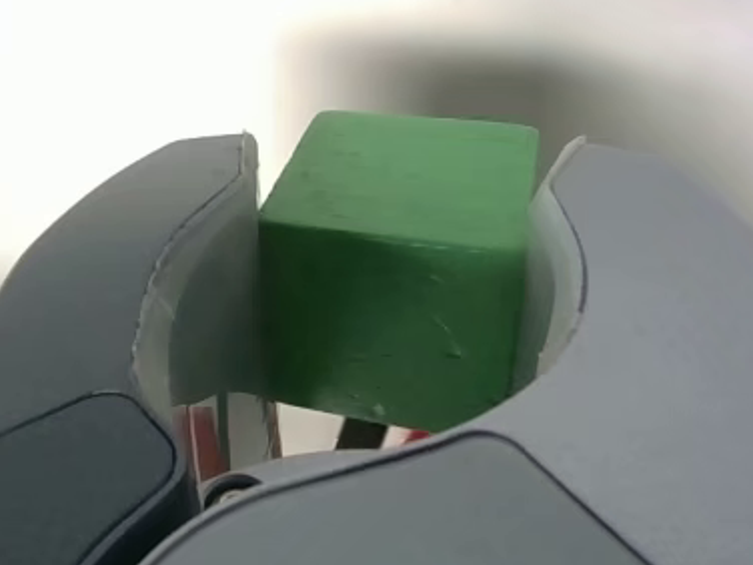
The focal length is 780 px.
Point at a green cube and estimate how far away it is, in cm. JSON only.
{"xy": [395, 215], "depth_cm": 11.5}
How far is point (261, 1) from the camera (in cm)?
22.6
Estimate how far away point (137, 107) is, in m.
0.26
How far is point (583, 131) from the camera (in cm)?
22.2
